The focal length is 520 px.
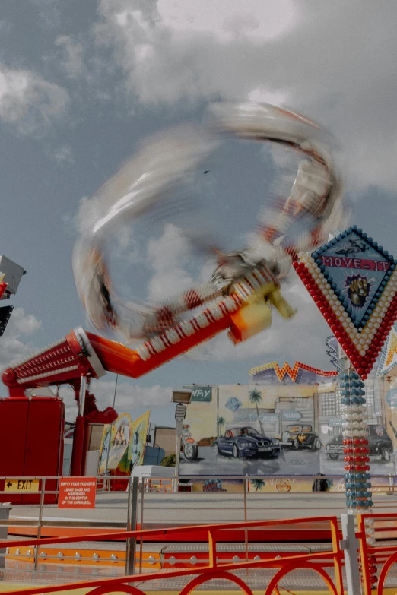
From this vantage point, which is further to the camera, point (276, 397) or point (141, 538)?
point (276, 397)

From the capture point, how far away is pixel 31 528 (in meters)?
11.0

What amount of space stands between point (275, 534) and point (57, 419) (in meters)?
8.16

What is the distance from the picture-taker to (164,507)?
43.0 feet

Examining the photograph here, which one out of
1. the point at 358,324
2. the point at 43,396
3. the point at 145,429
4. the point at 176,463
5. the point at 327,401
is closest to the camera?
the point at 358,324

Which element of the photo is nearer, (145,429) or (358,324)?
(358,324)

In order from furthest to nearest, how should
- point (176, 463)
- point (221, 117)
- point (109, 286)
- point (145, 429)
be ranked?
point (145, 429), point (176, 463), point (109, 286), point (221, 117)

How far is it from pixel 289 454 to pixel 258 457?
2401 mm

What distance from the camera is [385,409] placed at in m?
37.9

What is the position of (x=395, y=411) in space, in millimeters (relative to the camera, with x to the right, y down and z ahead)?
(13981, 8081, 37062)

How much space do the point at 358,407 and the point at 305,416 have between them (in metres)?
34.6

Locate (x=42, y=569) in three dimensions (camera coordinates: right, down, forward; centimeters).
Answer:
(-264, 461, 887)

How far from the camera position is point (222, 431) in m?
40.7

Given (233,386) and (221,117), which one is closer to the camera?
(221,117)

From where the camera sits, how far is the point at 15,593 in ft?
12.4

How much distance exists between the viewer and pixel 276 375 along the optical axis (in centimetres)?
4706

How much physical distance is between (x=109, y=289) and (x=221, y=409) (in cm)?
2889

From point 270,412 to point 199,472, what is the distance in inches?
293

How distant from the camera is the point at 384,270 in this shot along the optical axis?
29.2 feet

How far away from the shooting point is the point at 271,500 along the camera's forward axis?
1527cm

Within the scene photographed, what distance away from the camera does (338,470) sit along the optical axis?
128 ft

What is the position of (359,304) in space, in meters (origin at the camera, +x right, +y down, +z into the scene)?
(2.67, 0.11, 8.68)

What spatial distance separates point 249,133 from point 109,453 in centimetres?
2599
